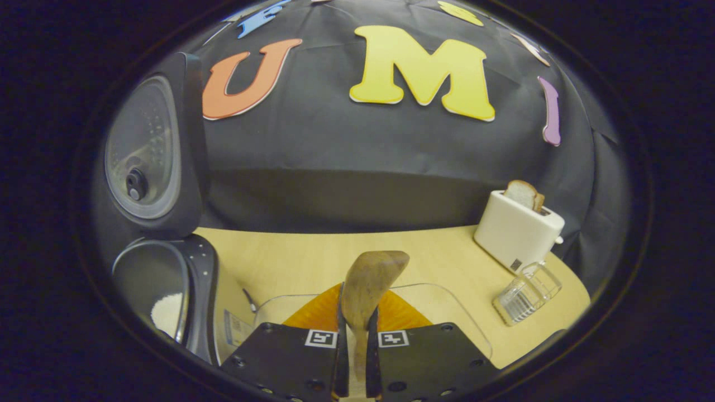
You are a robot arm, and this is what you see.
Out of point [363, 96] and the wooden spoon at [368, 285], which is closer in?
the wooden spoon at [368, 285]
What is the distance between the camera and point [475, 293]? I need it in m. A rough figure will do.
0.28 m
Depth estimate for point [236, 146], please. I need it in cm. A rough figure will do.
36 cm
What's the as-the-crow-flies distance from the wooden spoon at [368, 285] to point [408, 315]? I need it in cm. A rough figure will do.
3 cm
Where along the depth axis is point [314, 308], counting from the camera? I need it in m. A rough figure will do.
0.10 m
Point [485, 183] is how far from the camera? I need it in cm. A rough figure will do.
39 cm
